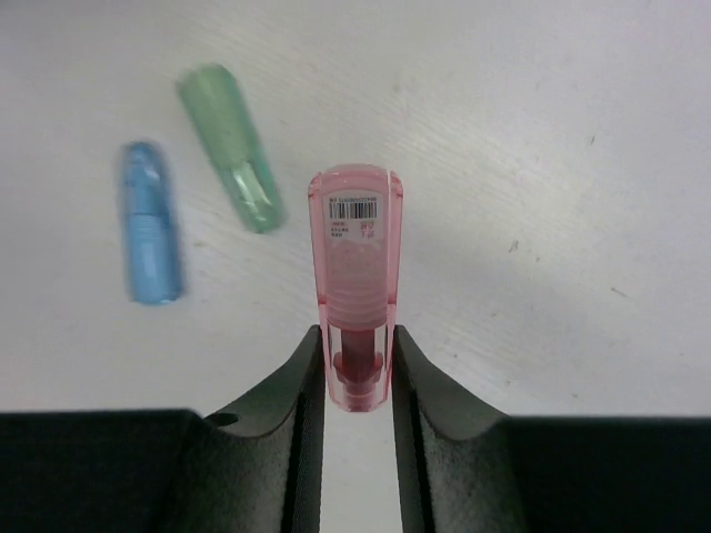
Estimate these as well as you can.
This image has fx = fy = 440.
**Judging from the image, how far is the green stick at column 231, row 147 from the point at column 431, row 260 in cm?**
Best guess: 13 cm.

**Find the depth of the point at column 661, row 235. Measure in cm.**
24 cm from the camera.

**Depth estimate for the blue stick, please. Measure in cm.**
25 cm.

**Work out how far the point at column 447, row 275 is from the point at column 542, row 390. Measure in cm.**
Around 9 cm.

